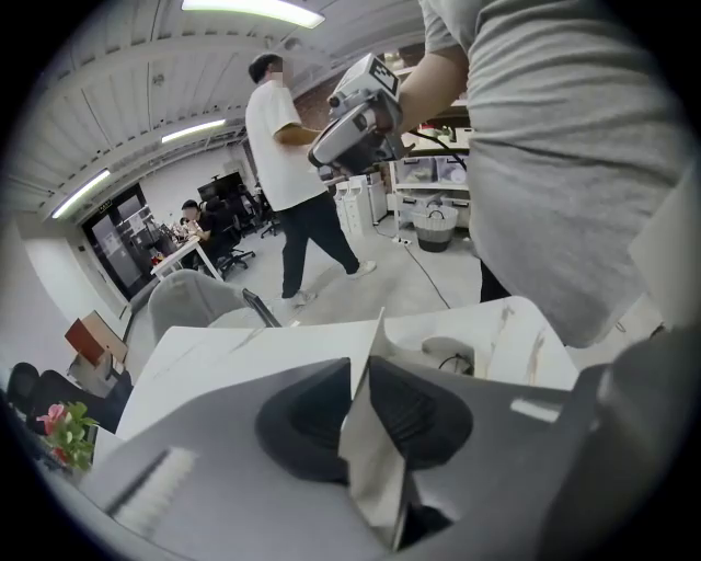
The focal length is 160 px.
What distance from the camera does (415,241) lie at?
6.207ft

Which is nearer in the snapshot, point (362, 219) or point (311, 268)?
point (311, 268)

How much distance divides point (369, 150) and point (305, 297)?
135.7 centimetres

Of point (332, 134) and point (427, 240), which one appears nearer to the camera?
point (332, 134)

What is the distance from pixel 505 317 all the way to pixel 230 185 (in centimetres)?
561.2

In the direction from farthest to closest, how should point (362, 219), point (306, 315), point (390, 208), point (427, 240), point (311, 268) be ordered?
point (390, 208), point (362, 219), point (311, 268), point (427, 240), point (306, 315)

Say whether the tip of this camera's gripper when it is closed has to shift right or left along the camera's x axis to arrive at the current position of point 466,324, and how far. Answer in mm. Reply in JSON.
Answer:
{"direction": "right", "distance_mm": 116}

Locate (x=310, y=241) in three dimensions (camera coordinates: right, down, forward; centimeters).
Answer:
(-70.1, -56.0, 251.8)

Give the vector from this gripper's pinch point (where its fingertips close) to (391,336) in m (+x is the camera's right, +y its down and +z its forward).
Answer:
(0.032, 0.013, 0.065)

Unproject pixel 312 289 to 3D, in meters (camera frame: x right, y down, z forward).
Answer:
(-0.411, 0.123, 1.570)

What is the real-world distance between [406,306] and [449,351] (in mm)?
1109

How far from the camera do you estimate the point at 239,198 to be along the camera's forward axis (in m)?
3.75

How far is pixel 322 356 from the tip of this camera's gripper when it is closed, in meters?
0.09

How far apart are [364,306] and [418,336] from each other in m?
1.14

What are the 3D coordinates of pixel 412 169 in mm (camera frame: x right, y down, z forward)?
(644, -1218, 1617)

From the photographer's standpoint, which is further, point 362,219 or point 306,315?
point 362,219

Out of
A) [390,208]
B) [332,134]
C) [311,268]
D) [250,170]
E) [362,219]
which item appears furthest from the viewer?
[250,170]

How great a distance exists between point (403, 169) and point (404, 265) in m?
1.14

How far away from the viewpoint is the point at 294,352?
0.603ft

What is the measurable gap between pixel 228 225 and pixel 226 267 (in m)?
0.75

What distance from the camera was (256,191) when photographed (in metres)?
2.89

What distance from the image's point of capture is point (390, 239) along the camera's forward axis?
2063 mm

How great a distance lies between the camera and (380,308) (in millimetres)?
1244

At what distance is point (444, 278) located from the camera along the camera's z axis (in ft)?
4.40

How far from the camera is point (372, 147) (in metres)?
0.22

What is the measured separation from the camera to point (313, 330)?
203 millimetres

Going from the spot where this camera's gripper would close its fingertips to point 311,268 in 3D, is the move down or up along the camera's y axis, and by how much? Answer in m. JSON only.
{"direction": "up", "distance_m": 0.148}
